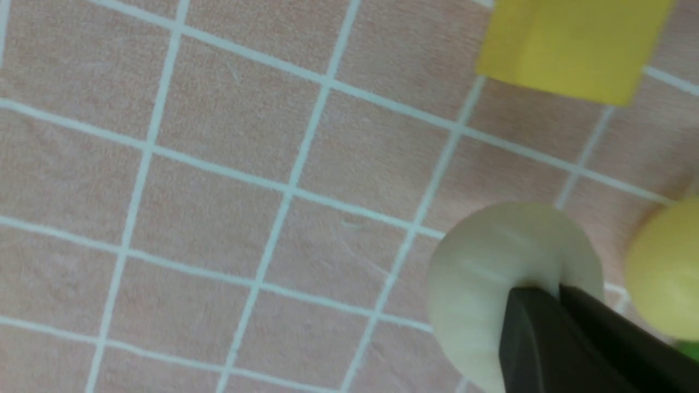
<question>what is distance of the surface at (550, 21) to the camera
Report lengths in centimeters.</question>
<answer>12.7 centimeters.</answer>
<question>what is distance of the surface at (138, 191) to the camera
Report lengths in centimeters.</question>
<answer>16.9 centimeters.</answer>
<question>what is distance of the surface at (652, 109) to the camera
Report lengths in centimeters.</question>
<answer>17.6 centimeters.</answer>
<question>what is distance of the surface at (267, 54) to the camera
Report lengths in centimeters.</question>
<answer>15.7 centimeters.</answer>
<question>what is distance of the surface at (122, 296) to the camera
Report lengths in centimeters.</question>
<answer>18.1 centimeters.</answer>
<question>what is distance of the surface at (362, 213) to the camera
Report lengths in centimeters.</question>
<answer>17.9 centimeters.</answer>
